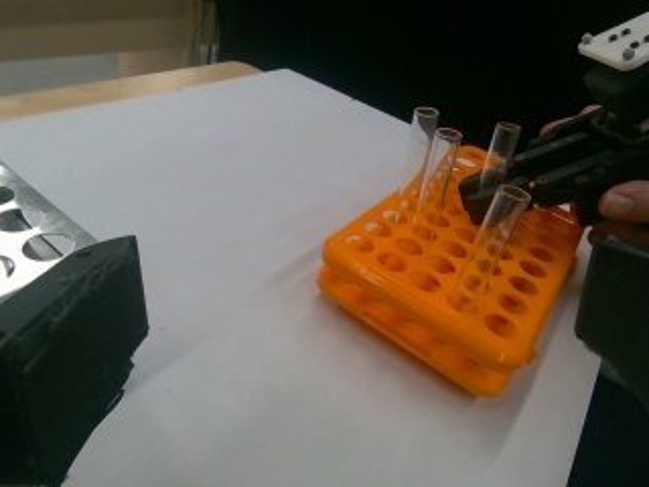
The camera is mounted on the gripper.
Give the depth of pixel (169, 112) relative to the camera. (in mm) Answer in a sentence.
In camera coordinates, pixel (169, 112) has a depth of 472 mm.
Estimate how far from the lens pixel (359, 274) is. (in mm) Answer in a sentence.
The photo places pixel (359, 274) at a depth of 250 mm.
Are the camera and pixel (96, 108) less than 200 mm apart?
Nope
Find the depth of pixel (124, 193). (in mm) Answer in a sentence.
In camera coordinates, pixel (124, 193) has a depth of 342 mm.
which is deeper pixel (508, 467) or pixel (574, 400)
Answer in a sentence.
Of pixel (508, 467) and pixel (574, 400), the one farther from the camera is pixel (574, 400).
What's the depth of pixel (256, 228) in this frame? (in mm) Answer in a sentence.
The distance between the camera and pixel (256, 228) comes out to 341 mm.
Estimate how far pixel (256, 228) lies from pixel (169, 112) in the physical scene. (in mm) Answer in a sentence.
Measured point to point, pixel (169, 112) and pixel (256, 228) are 218 mm apart.
